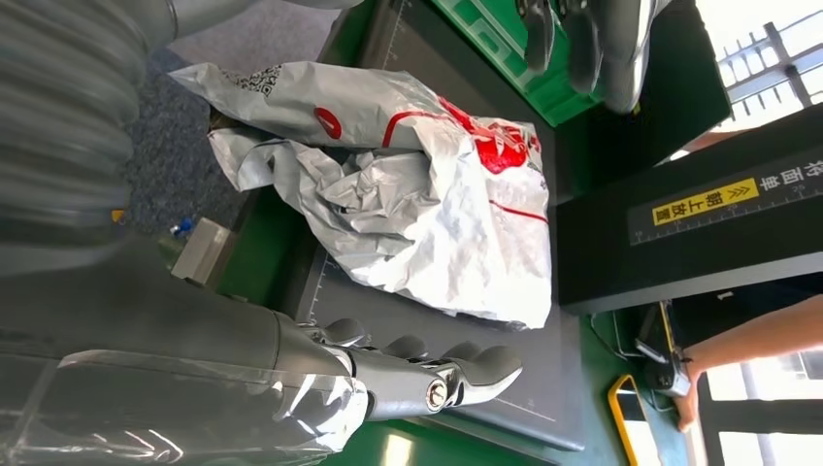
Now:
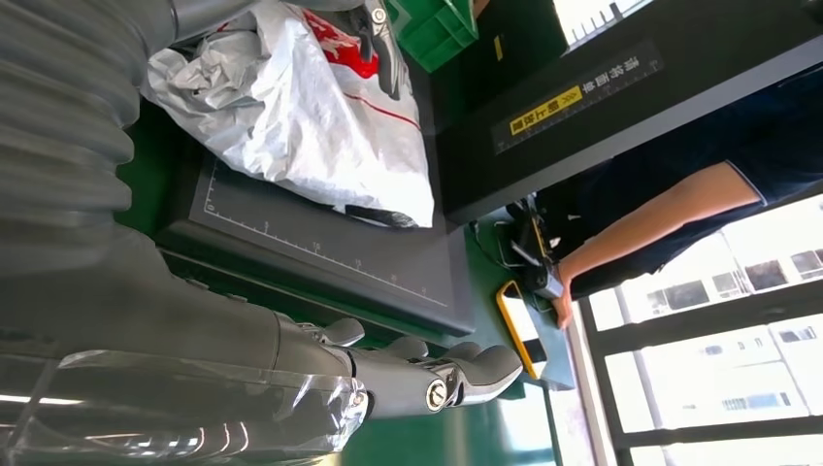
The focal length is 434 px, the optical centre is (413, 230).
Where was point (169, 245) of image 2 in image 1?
hidden
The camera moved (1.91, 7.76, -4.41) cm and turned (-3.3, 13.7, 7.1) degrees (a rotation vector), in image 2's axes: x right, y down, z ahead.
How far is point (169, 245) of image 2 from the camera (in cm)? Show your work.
In image 1: hidden, so can't triangulate
Depth by eye ≈ 33.6 cm
